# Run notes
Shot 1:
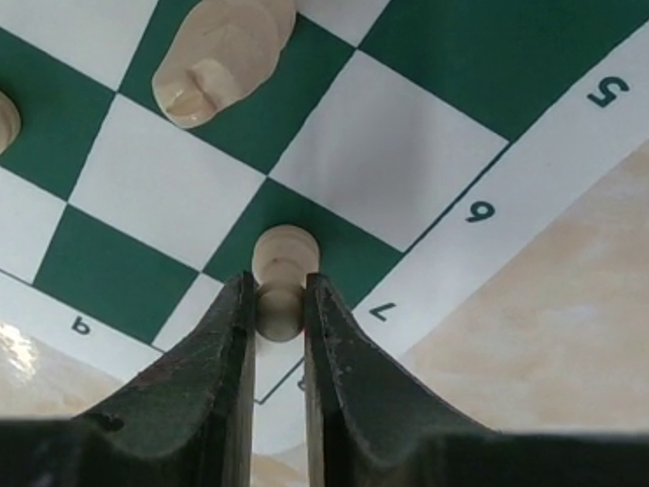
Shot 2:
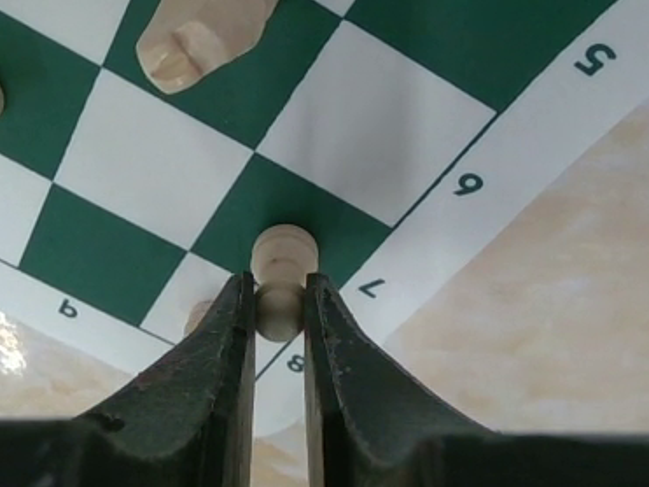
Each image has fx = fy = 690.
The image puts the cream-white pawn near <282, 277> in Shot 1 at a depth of 5.9 in.
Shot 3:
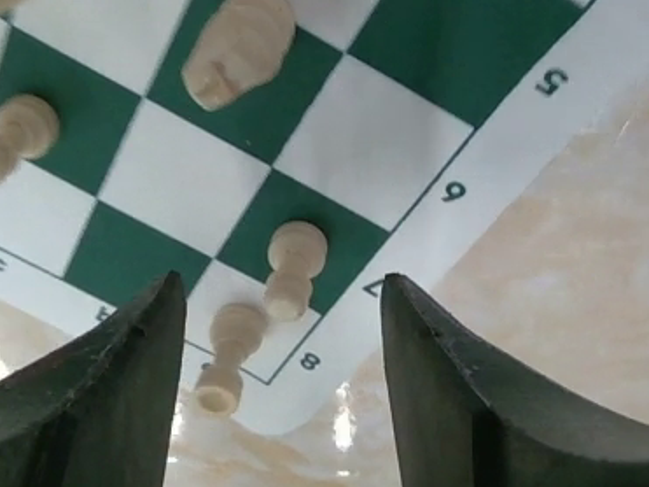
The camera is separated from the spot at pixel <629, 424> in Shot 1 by 7.5 in.
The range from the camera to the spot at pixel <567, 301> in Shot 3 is 7.7 in.
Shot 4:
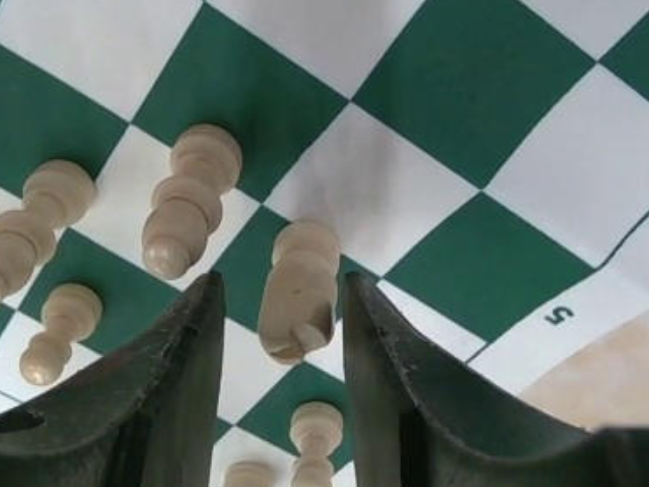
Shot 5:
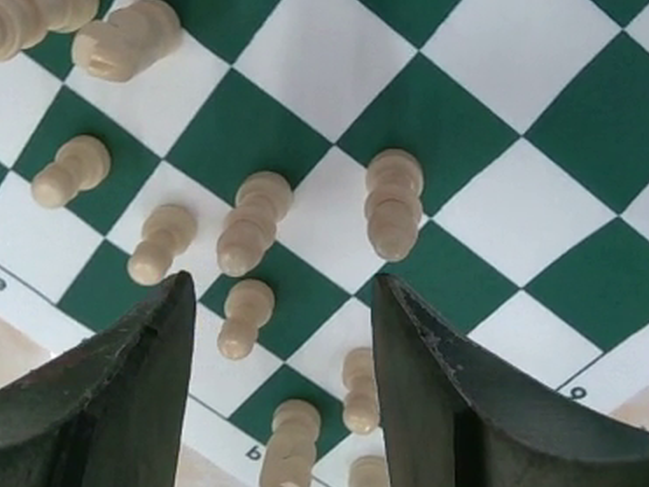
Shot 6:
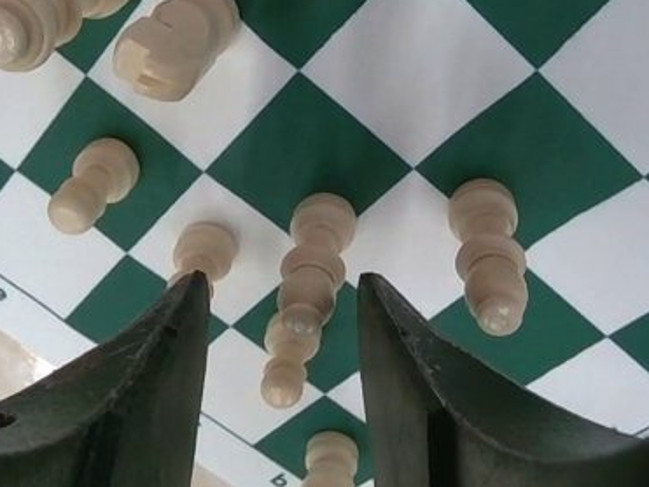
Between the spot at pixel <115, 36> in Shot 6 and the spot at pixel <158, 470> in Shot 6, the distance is 4.1 in.
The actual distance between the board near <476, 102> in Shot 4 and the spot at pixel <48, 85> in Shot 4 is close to 3.8 in.
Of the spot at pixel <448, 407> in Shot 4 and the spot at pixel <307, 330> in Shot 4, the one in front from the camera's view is the spot at pixel <448, 407> in Shot 4.
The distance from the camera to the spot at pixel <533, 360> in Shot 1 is 7.1 in.
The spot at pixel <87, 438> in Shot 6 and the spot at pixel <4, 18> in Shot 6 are 2.9 in apart.
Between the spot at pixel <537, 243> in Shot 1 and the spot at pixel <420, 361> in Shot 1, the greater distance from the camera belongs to the spot at pixel <420, 361> in Shot 1.
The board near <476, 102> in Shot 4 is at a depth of 5.9 in.
